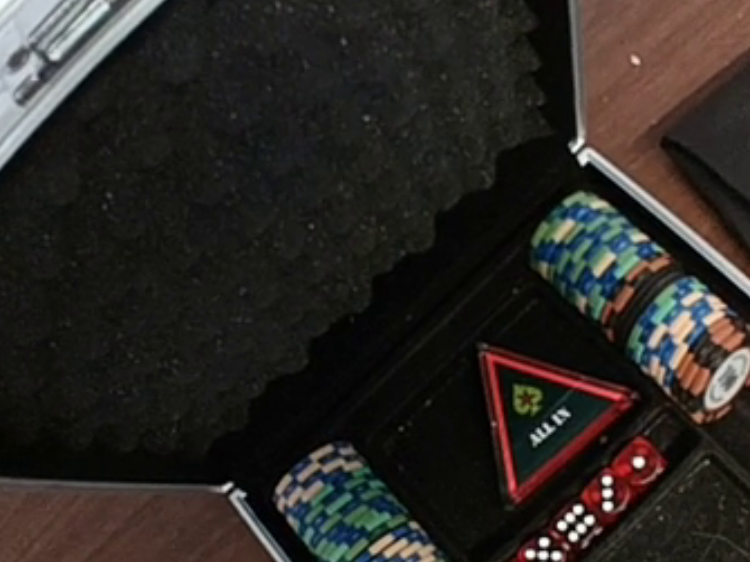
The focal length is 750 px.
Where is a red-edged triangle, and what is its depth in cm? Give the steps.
Pixel: (549, 410)
Opposite edges: (519, 501), (560, 369)
Span in pixels = sqrt((560 - 519)**2 + (501 - 369)**2) = 138 px
Real span ~ 5.5 cm
Depth = focal length * real span / span in pixels = 750 * 5.5 / 138 = 29.9 cm
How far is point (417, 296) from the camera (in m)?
0.287
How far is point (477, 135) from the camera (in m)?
0.258
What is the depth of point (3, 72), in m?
0.101
